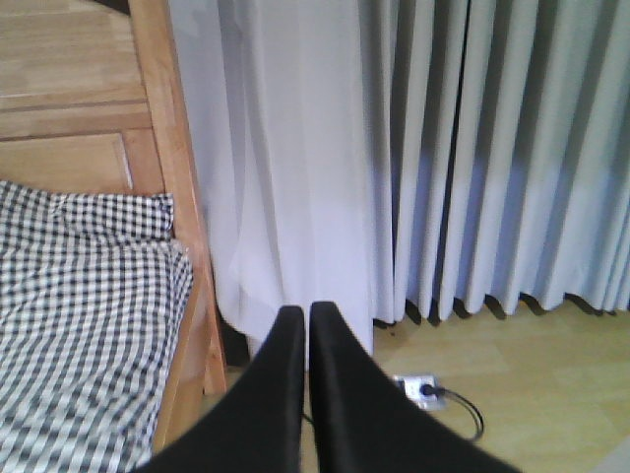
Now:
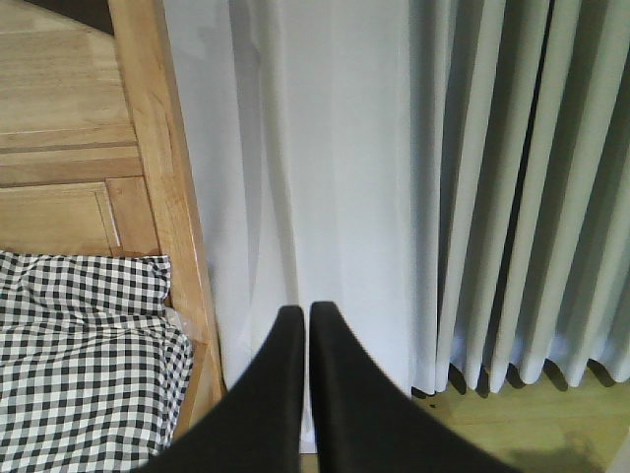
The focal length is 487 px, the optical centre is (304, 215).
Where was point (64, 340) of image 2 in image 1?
[95, 252]
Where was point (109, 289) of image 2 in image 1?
[125, 219]
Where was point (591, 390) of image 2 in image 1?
[524, 318]
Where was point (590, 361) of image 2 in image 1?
[521, 293]
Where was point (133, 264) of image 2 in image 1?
[143, 201]
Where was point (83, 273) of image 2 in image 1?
[104, 207]
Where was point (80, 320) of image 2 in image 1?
[103, 242]
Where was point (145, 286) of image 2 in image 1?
[153, 218]
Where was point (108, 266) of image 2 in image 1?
[124, 202]
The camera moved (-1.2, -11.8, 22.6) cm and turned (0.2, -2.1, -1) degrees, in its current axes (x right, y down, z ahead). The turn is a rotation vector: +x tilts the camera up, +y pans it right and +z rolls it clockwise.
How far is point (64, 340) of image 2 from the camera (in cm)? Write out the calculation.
In image 1: (95, 252)
Lens distortion: small
Without the rotation = (95, 252) rotated by (-0.2, 2.1, 1) degrees = (115, 250)
Shift in y = 250 - 340 = -90 px
Pixels from centre = 250 - 215 = 35 px
Depth = (focal length * move down - pixels from centre * move ahead) / shift = (487 * (-11.8) - 35 * 22.6) / (-90) = (-5746.6 - 791) / (-90) = -6537.6 / (-90) = 72.6 cm
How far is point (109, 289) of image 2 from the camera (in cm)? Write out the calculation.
In image 1: (125, 219)
Lens distortion: small
Without the rotation = (125, 219) rotated by (-0.2, 2.1, 1) degrees = (145, 218)
Shift in y = 218 - 289 = -71 px
Pixels from centre = 218 - 215 = 3 px
Depth = (focal length * move down - pixels from centre * move ahead) / shift = (487 * (-11.8) - 3 * 22.6) / (-71) = (-5746.6 - 67.8) / (-71) = -5814.4 / (-71) = 81.9 cm
